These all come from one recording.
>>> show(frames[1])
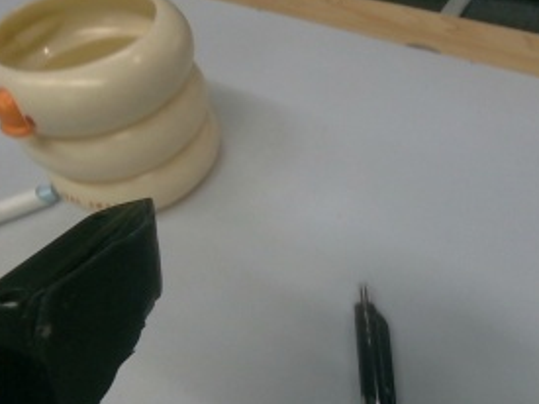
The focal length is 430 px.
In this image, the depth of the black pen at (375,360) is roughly 190 mm.
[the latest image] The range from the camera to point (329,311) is 214 mm.
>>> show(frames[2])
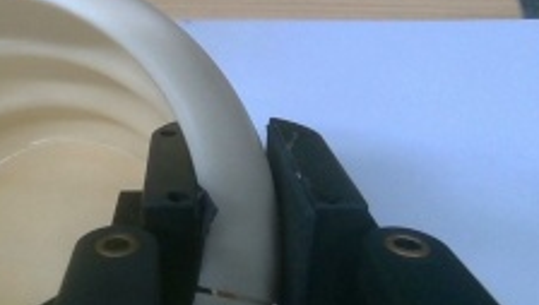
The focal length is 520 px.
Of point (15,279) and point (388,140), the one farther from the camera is point (388,140).
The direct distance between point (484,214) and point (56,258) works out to 191 mm.
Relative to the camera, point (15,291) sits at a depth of 152 mm.
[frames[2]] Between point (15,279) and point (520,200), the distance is 220 mm.
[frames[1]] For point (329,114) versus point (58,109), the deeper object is point (329,114).
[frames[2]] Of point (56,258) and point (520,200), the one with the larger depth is point (520,200).
